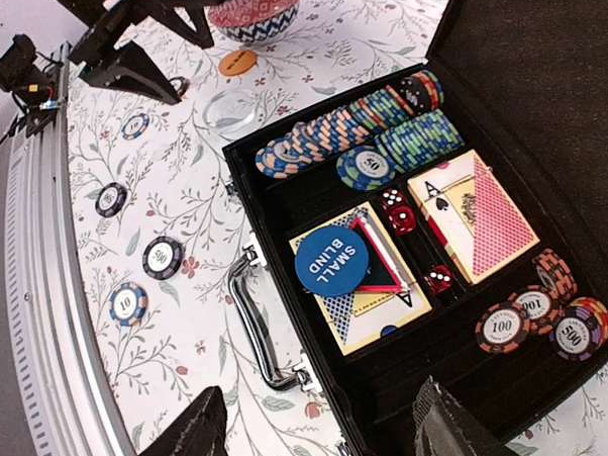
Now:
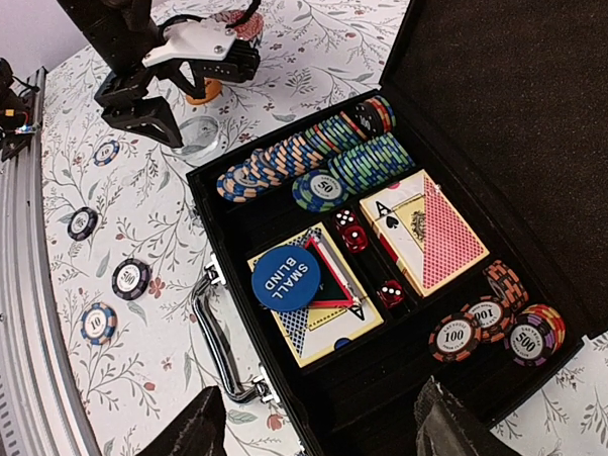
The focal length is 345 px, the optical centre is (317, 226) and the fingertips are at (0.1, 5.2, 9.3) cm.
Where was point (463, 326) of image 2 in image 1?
[511, 317]
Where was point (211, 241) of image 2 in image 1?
[250, 219]
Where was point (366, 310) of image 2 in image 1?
[414, 297]
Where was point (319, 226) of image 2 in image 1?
[366, 206]
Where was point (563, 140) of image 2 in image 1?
out of view
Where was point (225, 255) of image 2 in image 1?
[266, 234]
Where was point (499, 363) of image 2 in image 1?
[543, 356]
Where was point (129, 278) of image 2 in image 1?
[161, 257]
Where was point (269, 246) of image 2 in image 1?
[312, 225]
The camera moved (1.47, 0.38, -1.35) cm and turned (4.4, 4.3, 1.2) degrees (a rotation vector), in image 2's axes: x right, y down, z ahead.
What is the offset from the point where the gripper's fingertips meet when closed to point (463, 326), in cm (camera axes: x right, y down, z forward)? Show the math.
Match in image 1: (511, 317)
Lens distortion: too large to triangulate
Estimated depth ≈ 21.7 cm
Right of the camera ≈ 10.1 cm
Down from the camera ≈ 6.9 cm
From the fingertips = (right, down, depth) - fingertips = (10.1, 6.9, 21.7) - (0.1, 5.2, 9.3) = (10.0, 1.7, 12.4) cm
If I closed now, would that point be between the fingertips? no
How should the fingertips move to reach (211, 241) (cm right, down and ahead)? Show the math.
Match in image 1: (250, 219)
Lens distortion: too large to triangulate
Estimated depth ≈ 25.9 cm
Right of the camera ≈ -8.2 cm
Down from the camera ≈ 1.1 cm
From the fingertips = (right, down, depth) - fingertips = (-8.2, 1.1, 25.9) - (0.1, 5.2, 9.3) = (-8.3, -4.1, 16.6) cm
If I closed now, would that point be between the fingertips? no
